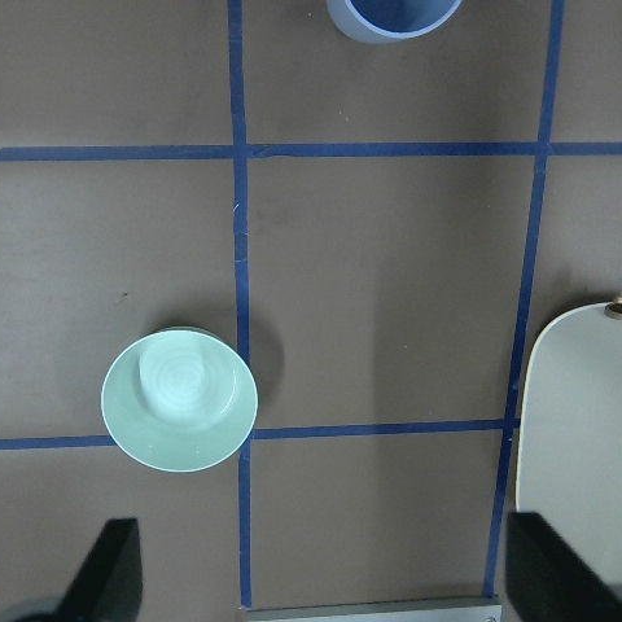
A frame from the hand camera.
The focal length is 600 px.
Given the gripper's current pointing direction, how far ahead of the fingertips is the mint-green bowl seen at (179, 401)? No need to be exact. Say it as you would aloud.
thirty-five centimetres

Relative to the gripper, is the mint-green bowl seen at (179, 401) on the left? (Y/N)
Y

